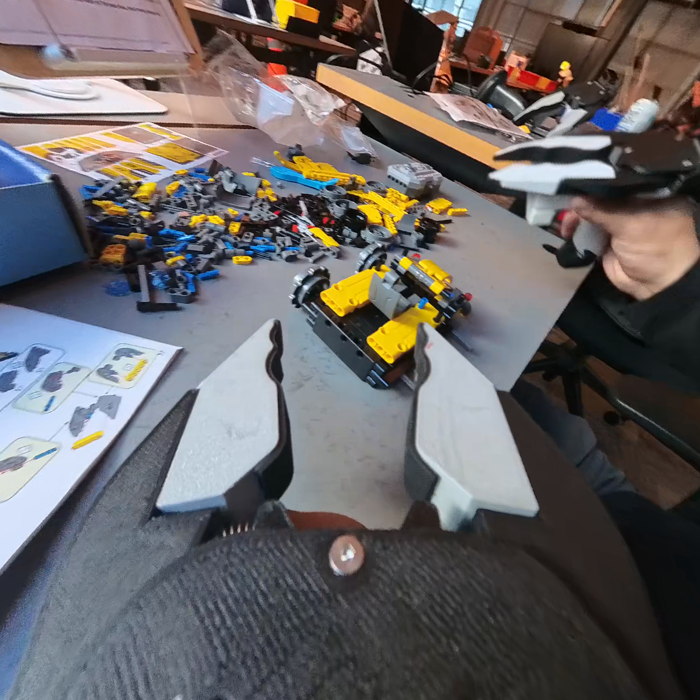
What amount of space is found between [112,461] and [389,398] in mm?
160

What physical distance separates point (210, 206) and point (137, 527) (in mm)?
329

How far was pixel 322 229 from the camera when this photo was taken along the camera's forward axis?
339 millimetres

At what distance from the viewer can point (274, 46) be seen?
1718 millimetres

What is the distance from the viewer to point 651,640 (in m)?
0.044

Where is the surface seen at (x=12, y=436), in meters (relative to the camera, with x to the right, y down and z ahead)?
(-0.159, 0.041, 0.139)

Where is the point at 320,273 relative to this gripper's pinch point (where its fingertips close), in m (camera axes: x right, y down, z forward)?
(-0.023, -0.045, 0.077)

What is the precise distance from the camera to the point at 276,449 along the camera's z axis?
7.2 cm

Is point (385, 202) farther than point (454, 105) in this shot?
No

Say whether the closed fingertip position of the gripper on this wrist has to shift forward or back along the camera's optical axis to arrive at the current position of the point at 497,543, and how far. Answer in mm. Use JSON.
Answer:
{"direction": "back", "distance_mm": 100}

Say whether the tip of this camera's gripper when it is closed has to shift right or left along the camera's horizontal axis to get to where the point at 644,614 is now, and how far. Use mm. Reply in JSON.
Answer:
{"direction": "right", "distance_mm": 47}

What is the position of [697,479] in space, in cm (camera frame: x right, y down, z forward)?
(134.3, 49.9, 113.4)

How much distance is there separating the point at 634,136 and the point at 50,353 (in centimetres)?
49.8

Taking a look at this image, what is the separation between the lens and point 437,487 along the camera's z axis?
67mm

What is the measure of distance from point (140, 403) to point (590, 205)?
39.8cm

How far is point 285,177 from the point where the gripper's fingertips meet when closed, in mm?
352

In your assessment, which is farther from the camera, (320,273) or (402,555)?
(320,273)

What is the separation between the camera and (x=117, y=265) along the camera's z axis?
8.96 inches

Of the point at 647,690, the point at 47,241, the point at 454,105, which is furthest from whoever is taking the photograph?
the point at 454,105

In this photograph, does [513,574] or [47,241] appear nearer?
[513,574]

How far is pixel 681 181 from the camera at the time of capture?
23.8cm

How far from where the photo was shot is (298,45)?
1694 mm

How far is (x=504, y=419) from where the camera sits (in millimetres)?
81

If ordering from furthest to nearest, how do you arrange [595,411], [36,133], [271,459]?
[595,411], [36,133], [271,459]

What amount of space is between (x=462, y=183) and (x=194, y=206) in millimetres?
569

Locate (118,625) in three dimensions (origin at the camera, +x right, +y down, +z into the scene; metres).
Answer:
(-0.033, 0.040, 0.042)

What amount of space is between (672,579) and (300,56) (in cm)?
249.5
